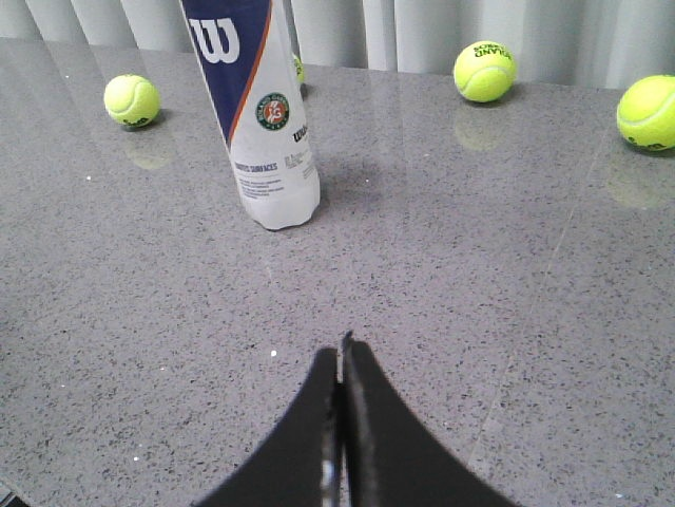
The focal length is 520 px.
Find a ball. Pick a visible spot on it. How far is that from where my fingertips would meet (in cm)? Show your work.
Where the fingertips would meet: at (347, 384), depth ~ 11.7 cm
Ball: at (483, 71), depth ~ 57.7 cm
Ahead = object depth - fingertip depth = 57.7 - 11.7 = 46.0 cm
Right of the fingertips ~ 16.2 cm
Down from the fingertips ~ -21.9 cm
Total distance = sqrt(ahead**2 + right**2 + down**2) = sqrt(46.0**2 + 16.2**2 + (-21.9)**2) = 53.5 cm
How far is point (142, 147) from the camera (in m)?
0.653
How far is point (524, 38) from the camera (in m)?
0.619
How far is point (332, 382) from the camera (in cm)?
9.5
